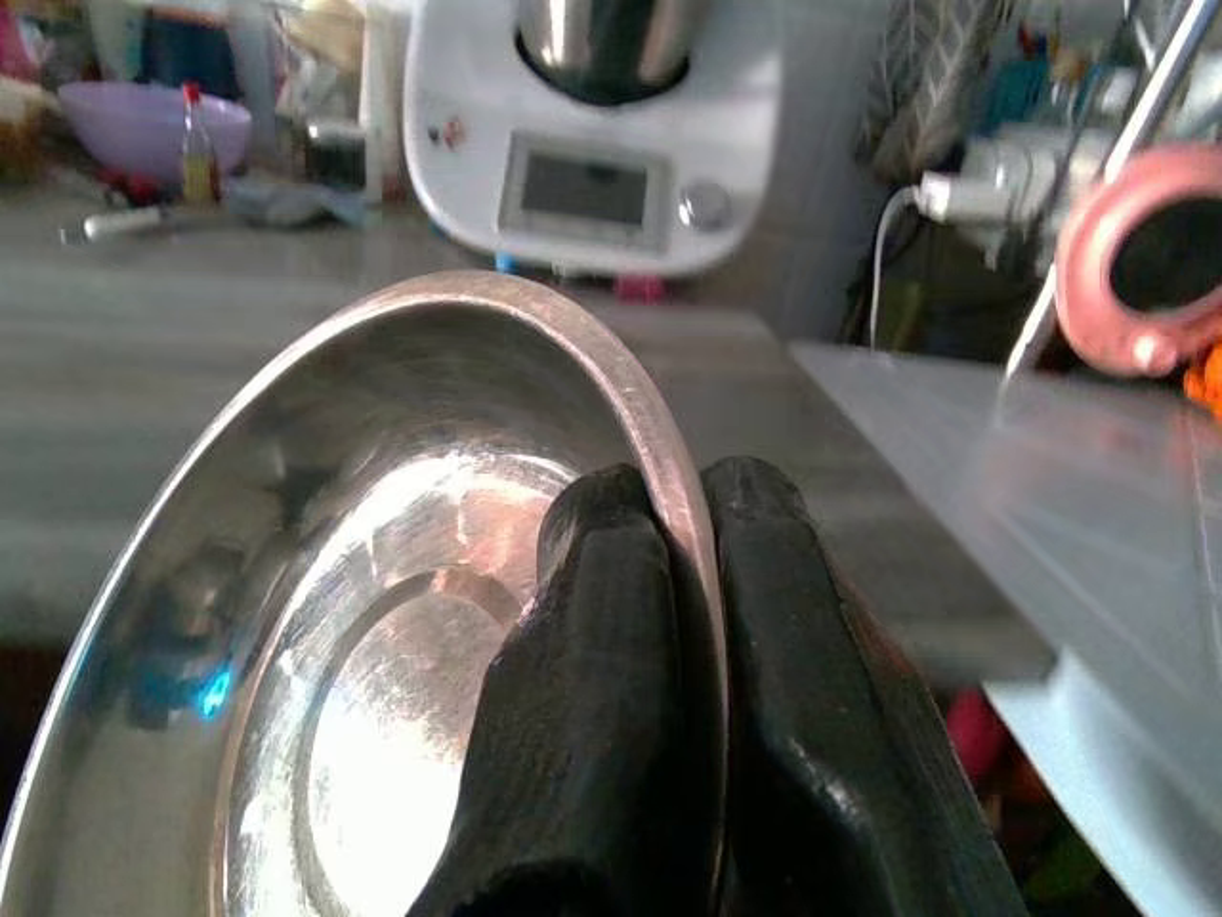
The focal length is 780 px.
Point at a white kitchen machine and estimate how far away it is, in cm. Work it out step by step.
Location: (587, 138)
Endpoints: (405, 138), (774, 138)
Span in pixels = 774 - 405 = 369 px
True span: about 27.9 cm
Distance from the camera = focal length * true span / span in pixels = 780 * 27.9 / 369 = 59.0 cm
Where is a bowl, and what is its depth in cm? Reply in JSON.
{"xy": [252, 740], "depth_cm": 16.6}
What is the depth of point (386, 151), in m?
0.730
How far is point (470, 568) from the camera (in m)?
0.153
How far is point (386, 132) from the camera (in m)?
0.731
